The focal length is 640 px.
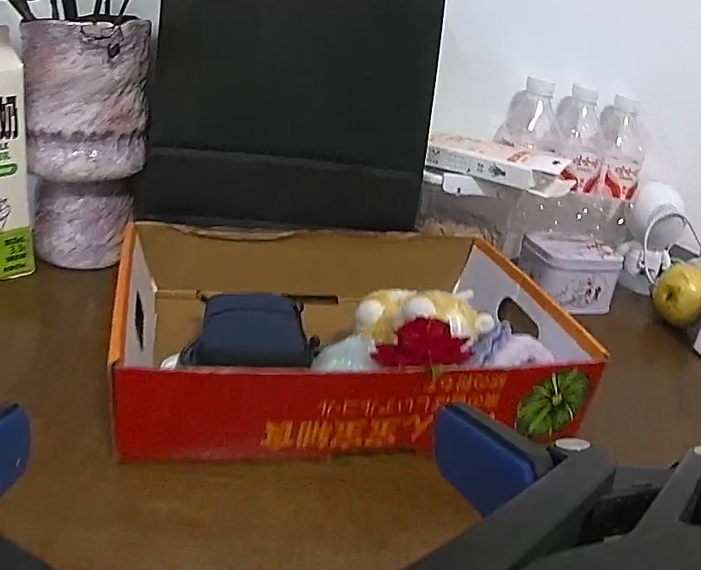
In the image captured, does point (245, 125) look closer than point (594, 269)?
Yes

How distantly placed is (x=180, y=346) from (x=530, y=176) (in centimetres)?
35.2

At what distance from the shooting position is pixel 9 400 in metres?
0.39

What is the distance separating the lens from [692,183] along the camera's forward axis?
2.597 feet

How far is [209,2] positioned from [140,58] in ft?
0.28

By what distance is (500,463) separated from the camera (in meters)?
0.12

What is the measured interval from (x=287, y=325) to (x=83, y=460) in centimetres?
16.2

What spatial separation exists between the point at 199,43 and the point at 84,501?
392 mm

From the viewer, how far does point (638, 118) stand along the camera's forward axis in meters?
0.71

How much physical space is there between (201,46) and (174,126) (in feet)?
0.25

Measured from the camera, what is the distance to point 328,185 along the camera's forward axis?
0.59 meters

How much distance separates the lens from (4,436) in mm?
116

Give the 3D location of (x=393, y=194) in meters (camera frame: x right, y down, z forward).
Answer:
(0.041, -0.085, 0.599)

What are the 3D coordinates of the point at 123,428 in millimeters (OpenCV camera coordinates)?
(-128, 84, 343)

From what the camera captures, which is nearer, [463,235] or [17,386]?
[17,386]

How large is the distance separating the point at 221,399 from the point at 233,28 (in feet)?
1.11

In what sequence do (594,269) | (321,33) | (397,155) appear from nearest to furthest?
(321,33) → (397,155) → (594,269)

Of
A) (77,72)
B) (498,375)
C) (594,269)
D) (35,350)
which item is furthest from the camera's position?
(594,269)

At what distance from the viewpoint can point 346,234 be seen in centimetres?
57.8

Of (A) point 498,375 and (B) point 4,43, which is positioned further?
(B) point 4,43

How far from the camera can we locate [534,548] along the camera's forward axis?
75 mm

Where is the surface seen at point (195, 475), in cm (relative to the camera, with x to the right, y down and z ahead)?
(-9.0, 11.6, 36.3)

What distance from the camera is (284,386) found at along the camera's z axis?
355 mm
